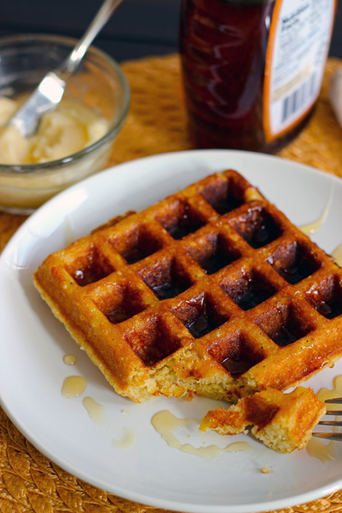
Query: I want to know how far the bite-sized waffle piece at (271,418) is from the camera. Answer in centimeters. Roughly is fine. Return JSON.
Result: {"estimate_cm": 31}
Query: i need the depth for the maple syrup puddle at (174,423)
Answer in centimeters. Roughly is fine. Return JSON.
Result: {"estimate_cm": 33}
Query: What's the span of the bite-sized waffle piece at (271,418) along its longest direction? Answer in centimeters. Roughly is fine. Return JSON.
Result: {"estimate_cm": 5}
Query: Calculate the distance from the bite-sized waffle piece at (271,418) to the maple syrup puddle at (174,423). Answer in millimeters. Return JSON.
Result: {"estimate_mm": 42}
